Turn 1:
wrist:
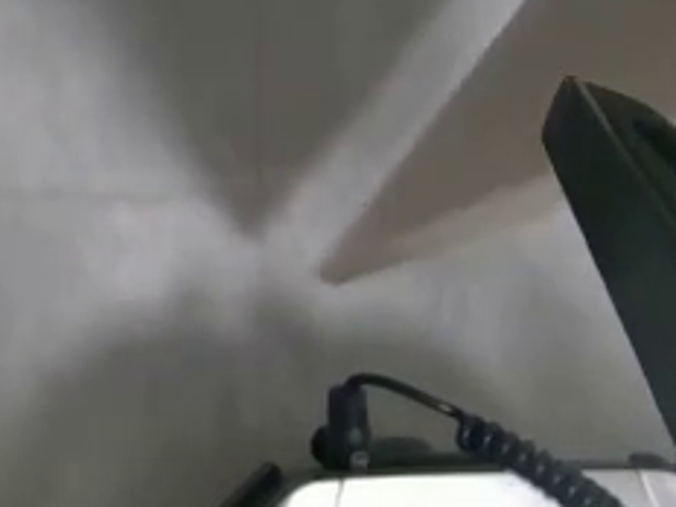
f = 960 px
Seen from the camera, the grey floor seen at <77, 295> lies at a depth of 74.0 cm.
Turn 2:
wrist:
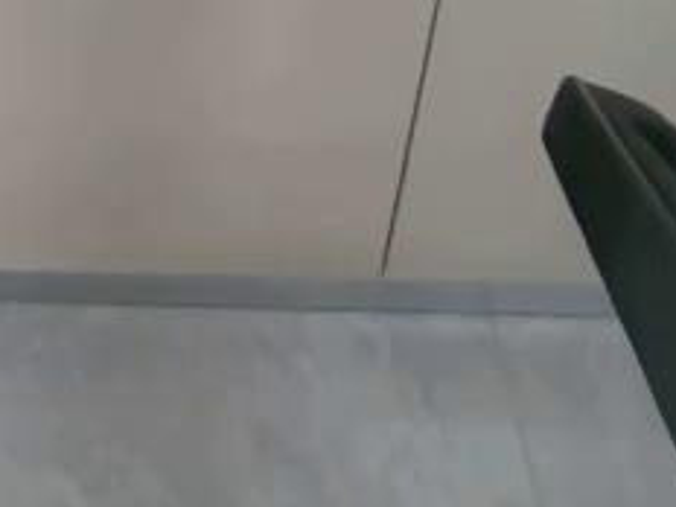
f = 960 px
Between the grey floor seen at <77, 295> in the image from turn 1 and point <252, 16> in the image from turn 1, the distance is 28.6 cm.
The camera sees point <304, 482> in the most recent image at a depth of 79.8 cm.
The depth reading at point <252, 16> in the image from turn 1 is 81.8 cm.
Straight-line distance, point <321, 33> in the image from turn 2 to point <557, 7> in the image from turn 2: 14.4 cm.
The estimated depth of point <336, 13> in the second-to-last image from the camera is 84.0 cm.
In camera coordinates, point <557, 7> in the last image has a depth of 61.5 cm.
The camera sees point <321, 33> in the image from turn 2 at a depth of 60.9 cm.
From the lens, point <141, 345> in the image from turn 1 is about 74.8 cm away.
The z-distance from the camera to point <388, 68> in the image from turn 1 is 84.5 cm.
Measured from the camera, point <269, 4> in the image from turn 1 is 82.3 cm away.
